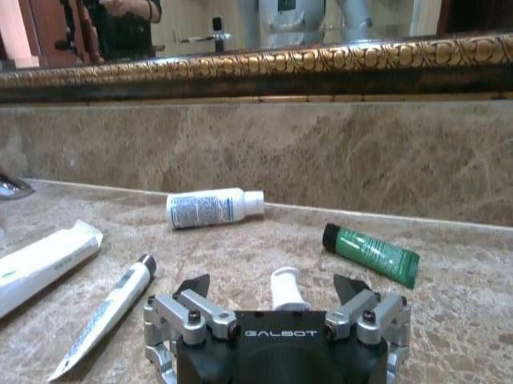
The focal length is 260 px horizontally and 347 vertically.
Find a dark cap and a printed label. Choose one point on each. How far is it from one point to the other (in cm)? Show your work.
Dark cap: at (148, 262), depth: about 28.6 cm
Printed label: at (211, 208), depth: about 36.8 cm
Offset in the image plane: about 6.9 cm
Depth offset = 36.8 - 28.6 = 8.2 cm
Distance = sqrt(offset in the image plane^2 + depth offset^2) = sqrt(6.9^2 + 8.2^2) = 10.7 cm
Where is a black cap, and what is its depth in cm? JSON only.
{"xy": [330, 238], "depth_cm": 30.9}
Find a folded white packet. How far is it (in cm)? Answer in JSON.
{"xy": [45, 259], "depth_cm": 28.5}
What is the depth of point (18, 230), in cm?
40.5
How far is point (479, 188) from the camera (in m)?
0.336
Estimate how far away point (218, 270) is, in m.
0.302
